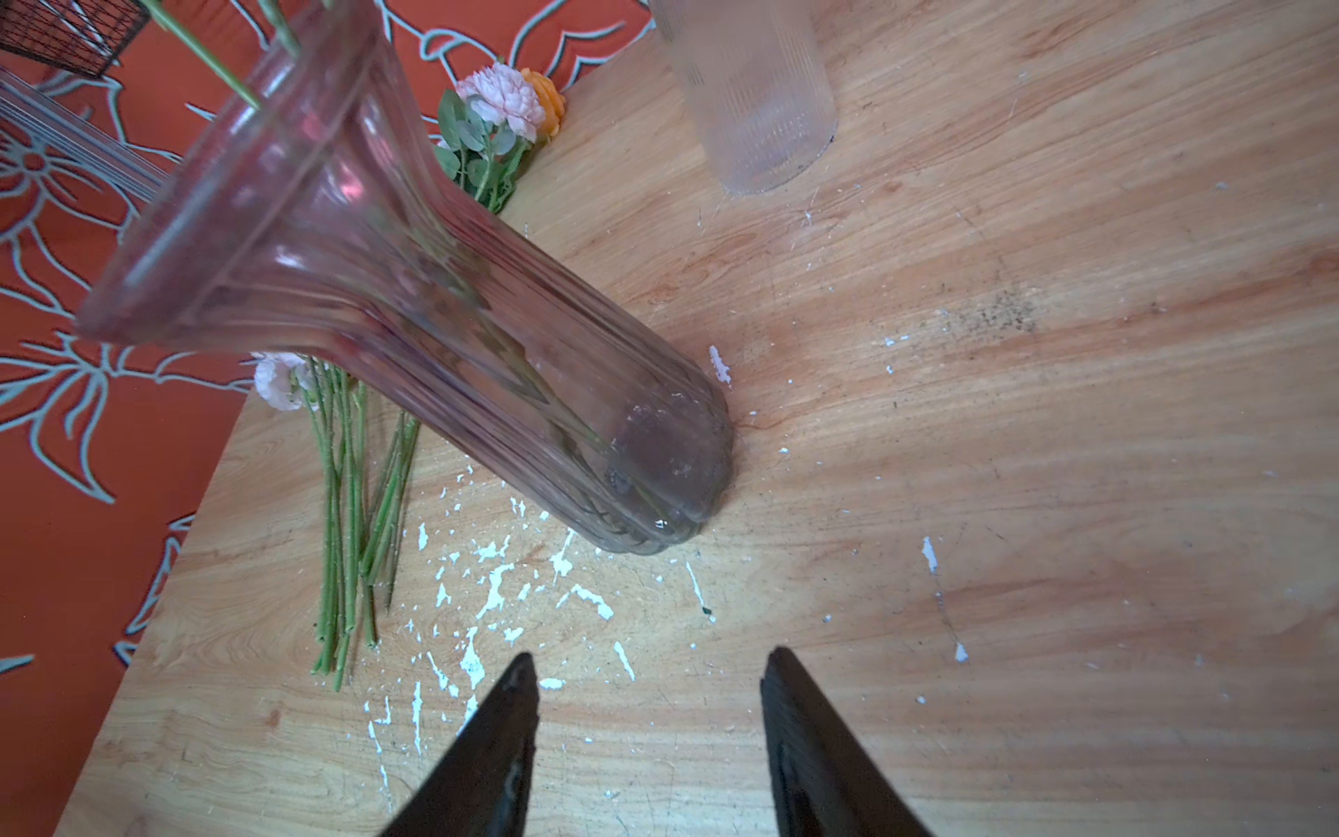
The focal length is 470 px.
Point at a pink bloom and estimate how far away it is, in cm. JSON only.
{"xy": [499, 94], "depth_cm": 43.6}
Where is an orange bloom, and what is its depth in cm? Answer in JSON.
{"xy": [555, 106], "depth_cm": 50.3}
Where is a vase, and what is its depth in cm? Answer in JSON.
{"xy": [309, 242], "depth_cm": 9.3}
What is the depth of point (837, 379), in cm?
23.8
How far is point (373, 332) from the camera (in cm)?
11.9
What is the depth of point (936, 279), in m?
0.233
